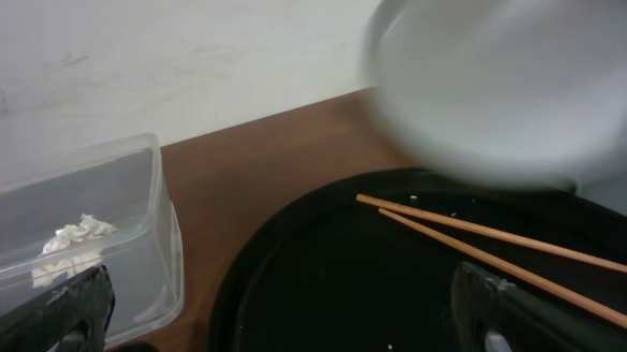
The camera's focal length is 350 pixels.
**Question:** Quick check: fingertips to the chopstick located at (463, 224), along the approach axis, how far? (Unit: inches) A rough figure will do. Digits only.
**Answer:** 8

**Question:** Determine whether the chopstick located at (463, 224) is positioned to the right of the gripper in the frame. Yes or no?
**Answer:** Yes.

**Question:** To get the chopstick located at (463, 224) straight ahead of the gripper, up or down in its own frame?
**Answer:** down

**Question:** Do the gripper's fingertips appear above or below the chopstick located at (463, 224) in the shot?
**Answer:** Below.

